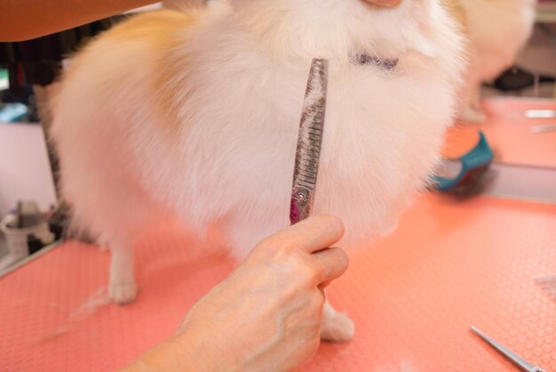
Q1. I'd like the distance from the camera to the blue plastic object @ (465, 165). (Unit: centimeters) Tell me briefly.
A1. About 59.3 cm from the camera.

